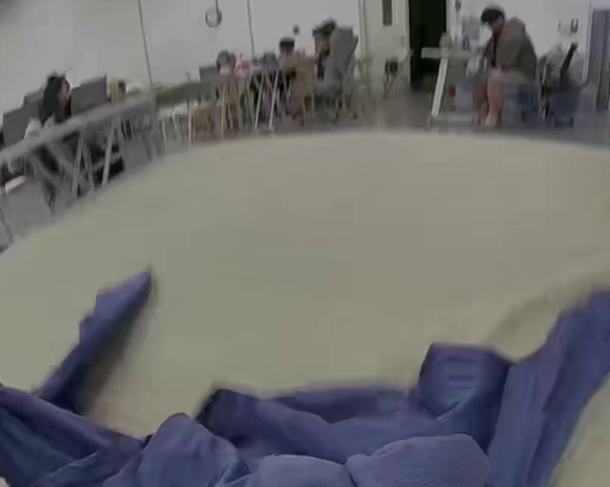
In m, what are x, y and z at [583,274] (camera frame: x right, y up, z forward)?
(0.309, -0.021, 0.399)

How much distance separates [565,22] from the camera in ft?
16.560

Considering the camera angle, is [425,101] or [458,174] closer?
[458,174]

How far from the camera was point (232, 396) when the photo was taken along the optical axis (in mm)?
302

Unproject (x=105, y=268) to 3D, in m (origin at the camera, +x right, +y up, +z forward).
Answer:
(-0.335, -0.022, 0.667)

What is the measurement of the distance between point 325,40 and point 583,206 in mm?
5141

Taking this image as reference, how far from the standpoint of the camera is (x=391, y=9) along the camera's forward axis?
613.0 centimetres

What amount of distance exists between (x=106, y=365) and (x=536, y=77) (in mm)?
4173

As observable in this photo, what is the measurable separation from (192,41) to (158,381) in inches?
332.99

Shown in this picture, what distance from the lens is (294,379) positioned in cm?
33.4

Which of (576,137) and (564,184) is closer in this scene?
(564,184)

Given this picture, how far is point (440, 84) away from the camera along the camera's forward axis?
394.1cm

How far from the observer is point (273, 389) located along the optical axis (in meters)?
0.328

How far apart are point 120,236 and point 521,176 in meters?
0.780

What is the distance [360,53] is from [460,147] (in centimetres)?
635.5

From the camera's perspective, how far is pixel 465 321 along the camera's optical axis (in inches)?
14.18

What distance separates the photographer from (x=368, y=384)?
310 mm

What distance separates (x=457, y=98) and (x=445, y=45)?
106.0 cm

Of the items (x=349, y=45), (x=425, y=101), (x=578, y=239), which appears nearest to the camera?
(x=578, y=239)

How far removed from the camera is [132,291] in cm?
53.1

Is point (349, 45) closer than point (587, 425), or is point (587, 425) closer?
point (587, 425)

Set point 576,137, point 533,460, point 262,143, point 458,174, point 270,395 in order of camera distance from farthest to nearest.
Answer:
point 576,137
point 262,143
point 458,174
point 270,395
point 533,460

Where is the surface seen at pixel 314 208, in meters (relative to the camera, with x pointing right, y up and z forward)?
(0.014, 0.058, 0.701)
